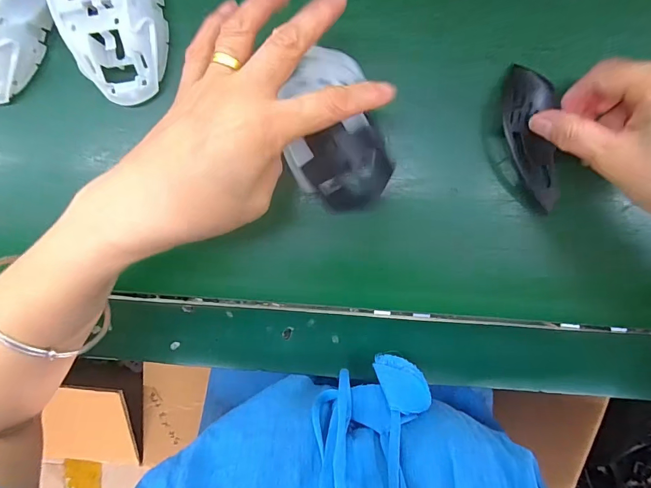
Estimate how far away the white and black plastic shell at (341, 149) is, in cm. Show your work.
Edge pixels: (312, 47), (365, 207)
True size ≈ 11.1 cm
Size in pixels = √((365 - 312)² + (207 - 47)²) = 169 px
Focal length ≈ 390 px
Distance from the camera = focal length × true size / size in pixels = 390 × 11.1 / 169 = 25.6 cm
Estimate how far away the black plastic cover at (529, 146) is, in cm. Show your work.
Edge pixels: (536, 72), (539, 207)
True size ≈ 9.2 cm
Size in pixels = √((539 - 536)² + (207 - 72)²) = 135 px
Distance from the camera = focal length × true size / size in pixels = 390 × 9.2 / 135 = 26.6 cm
